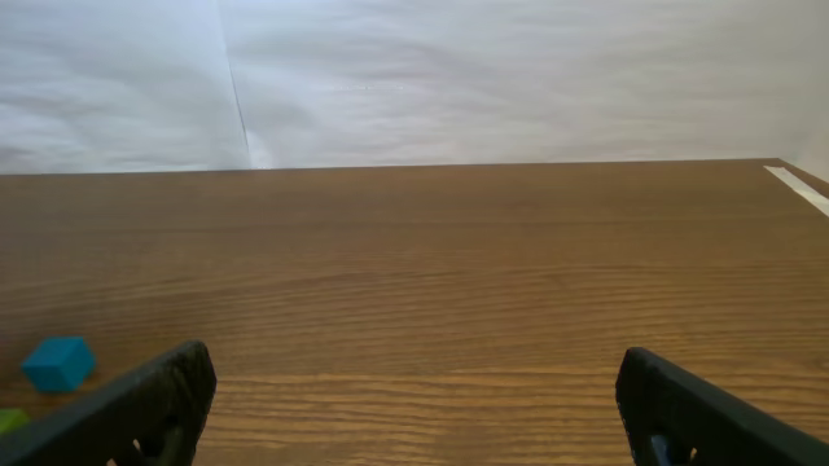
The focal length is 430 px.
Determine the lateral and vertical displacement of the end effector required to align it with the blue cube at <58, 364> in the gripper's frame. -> 24.8 centimetres to the left / 14.2 centimetres down.
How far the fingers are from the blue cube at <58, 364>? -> ~31.6 centimetres.
